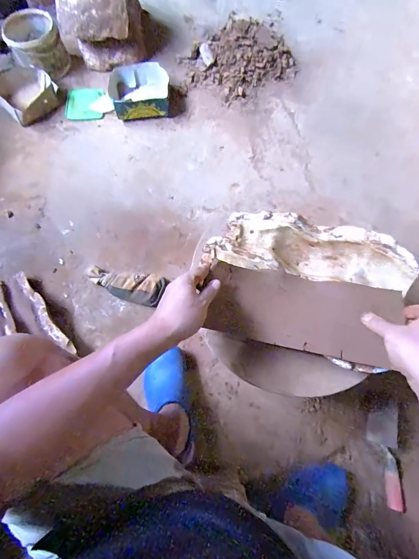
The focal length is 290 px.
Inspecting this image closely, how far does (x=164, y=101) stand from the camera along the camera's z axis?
98.1cm

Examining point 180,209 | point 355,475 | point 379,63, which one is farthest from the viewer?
point 379,63

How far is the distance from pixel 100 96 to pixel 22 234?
55.6cm

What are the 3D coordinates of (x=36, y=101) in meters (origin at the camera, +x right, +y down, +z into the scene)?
(-0.605, -0.619, 1.002)

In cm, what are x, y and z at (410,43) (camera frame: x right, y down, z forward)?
(80.0, -94.1, 115.7)

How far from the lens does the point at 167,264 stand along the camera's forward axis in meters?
0.84

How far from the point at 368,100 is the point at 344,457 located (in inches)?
46.42

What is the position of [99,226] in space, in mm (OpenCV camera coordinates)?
(-334, -159, 872)

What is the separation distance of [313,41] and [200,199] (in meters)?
0.83

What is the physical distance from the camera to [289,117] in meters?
1.02

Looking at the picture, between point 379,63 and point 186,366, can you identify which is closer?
point 186,366

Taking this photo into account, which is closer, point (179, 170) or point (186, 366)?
point (186, 366)

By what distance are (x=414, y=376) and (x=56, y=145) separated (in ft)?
3.71

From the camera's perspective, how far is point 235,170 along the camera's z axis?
94.8 centimetres

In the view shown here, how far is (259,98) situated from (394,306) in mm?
905

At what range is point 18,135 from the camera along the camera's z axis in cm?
97.0

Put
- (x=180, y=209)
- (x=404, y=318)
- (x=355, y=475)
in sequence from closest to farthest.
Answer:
(x=404, y=318), (x=355, y=475), (x=180, y=209)

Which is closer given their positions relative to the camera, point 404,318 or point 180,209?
point 404,318

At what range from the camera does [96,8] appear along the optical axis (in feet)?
2.98

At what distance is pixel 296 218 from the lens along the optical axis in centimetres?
51.4

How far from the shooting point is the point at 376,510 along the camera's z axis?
0.65 m

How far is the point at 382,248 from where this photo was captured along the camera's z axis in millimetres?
502

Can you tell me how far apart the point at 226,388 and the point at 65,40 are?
1.26m
